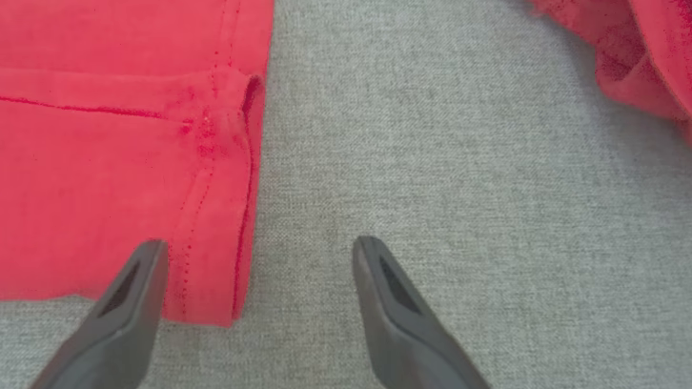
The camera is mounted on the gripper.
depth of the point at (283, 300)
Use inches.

5.3 inches.

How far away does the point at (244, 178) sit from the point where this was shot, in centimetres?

14.5 centimetres.

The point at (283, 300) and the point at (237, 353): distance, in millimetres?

20 millimetres.

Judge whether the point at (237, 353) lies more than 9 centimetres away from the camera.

Yes.

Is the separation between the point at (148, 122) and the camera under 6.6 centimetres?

No.

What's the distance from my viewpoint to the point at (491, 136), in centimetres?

16.4 centimetres.

